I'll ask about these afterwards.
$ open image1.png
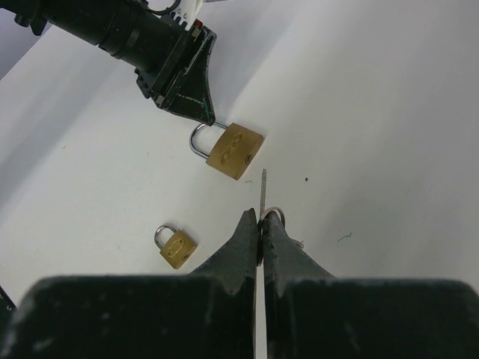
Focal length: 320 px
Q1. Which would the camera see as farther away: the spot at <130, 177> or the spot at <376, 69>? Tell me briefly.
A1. The spot at <130, 177> is deeper.

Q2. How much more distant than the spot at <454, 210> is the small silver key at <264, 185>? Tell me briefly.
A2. The small silver key at <264, 185> is farther by 3.0 in.

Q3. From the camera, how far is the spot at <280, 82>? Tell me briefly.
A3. Maybe 17.9 in.

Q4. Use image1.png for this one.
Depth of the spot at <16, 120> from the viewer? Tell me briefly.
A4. The camera is 24.4 in from the spot at <16, 120>.

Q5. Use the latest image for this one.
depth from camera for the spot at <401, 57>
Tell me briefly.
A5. Close to 16.1 in.

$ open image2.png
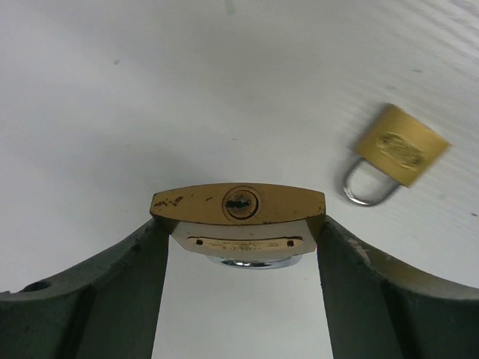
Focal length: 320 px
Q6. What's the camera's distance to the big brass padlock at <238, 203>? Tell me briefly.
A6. It's roughly 4.8 in from the lens.

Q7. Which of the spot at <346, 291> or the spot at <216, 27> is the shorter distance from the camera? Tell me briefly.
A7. Going with the spot at <346, 291>.

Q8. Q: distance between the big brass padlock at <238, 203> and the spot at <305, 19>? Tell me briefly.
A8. It comes to 4.3 in.

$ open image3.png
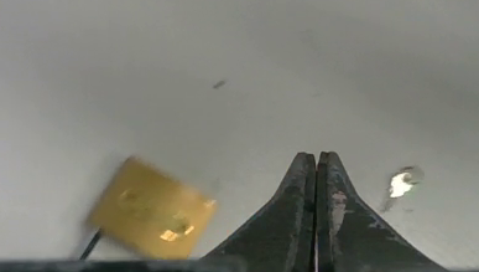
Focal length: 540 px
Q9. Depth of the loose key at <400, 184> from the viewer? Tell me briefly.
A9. Depth: 16.1 in.

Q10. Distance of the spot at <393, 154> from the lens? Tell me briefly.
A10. About 16.2 in from the camera.

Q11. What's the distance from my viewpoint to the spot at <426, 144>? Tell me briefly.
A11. The depth is 16.5 in.

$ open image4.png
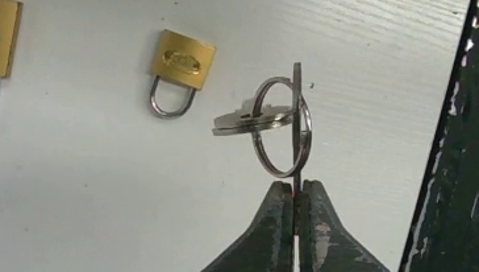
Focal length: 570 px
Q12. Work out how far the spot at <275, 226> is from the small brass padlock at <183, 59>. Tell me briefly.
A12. Looks like 11.6 in.

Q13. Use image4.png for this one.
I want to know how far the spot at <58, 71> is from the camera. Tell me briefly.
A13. Approximately 15.8 in.

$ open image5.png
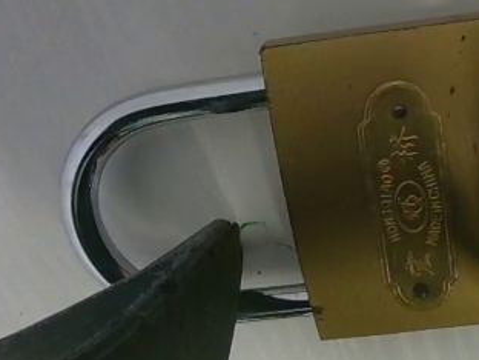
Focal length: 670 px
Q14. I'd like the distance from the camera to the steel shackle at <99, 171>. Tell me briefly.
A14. The depth is 6.3 in.

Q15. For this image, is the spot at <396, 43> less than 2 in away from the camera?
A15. No.

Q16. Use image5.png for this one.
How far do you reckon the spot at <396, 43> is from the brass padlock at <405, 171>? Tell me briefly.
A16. I'd say 1.0 in.

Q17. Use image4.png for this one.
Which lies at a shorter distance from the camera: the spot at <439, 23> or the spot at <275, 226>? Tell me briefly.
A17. The spot at <275, 226> sits closer.

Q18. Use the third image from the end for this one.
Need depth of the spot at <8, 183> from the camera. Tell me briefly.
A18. 14.3 in.

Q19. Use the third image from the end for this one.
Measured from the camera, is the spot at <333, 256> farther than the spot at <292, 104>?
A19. No.

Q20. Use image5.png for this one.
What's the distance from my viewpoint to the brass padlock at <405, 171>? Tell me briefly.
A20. The brass padlock at <405, 171> sits about 4.9 in away.

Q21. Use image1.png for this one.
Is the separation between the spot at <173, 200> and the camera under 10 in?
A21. No.

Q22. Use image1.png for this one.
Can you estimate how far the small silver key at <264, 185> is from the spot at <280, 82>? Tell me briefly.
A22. It comes to 6.3 in.

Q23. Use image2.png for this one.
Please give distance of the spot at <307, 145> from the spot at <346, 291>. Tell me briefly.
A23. About 4.3 in, straight-line.

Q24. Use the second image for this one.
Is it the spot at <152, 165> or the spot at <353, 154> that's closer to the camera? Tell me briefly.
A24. The spot at <353, 154> is closer.

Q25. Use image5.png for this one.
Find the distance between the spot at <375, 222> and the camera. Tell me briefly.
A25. 5.1 in or so.

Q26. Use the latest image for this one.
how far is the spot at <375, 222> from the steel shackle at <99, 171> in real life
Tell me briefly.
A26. That's roughly 2.5 in.

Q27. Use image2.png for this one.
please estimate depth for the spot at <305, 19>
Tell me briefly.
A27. I'd estimate 6.6 in.

